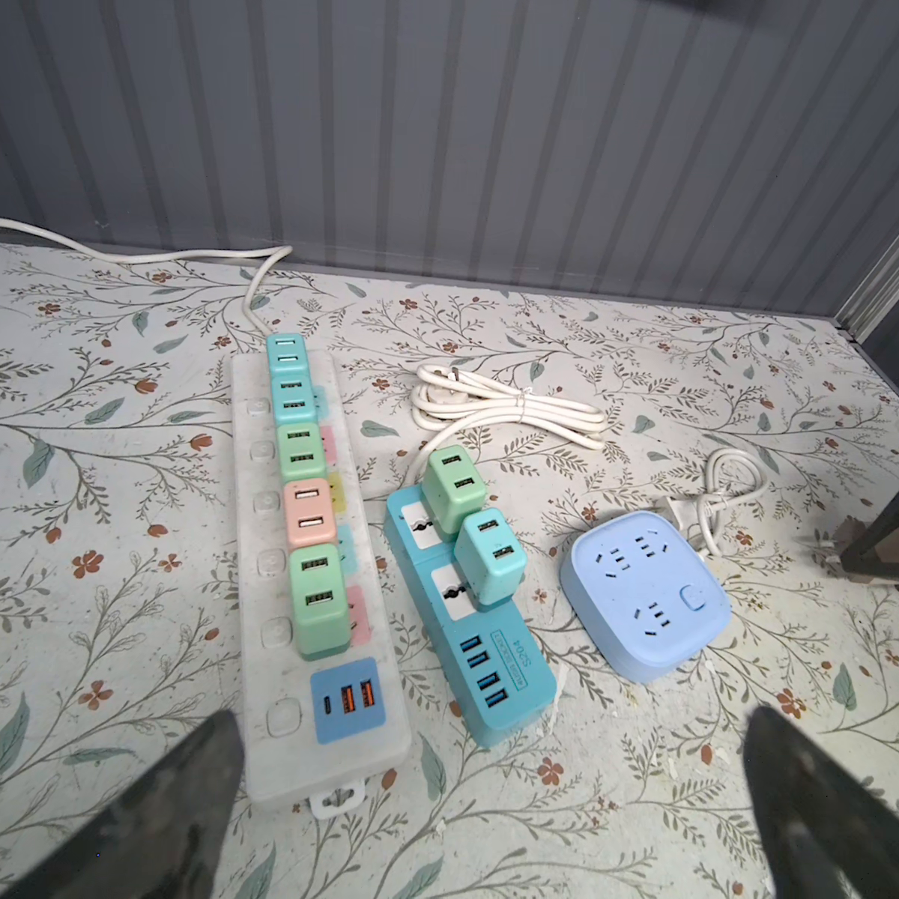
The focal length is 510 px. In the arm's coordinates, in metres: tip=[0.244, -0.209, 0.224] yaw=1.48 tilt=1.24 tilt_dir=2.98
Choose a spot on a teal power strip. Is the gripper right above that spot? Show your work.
Teal power strip: pixel (472, 645)
Where the gripper would land: (398, 885)
Offset right in the image: about 0.029 m
Offset up in the image: about 0.101 m
Image right, in the arm's axes = (cos(yaw), sin(yaw)) = (cos(1.48), sin(1.48)) = (0.091, 0.996)
Image up, in the arm's axes = (-sin(yaw), cos(yaw)) = (-0.996, 0.091)
Move = offset right * image right + offset up * image up = 0.029 * (0.091, 0.996) + 0.101 * (-0.996, 0.091) = (-0.098, 0.038) m
Goal = tip + move = (0.244, -0.209) + (-0.098, 0.038) = (0.146, -0.171) m
Length of the move = sqrt((-0.098)^2 + 0.038^2) = 0.105 m
Lined up (within 0.02 m)? 0.105 >= 0.02, so no
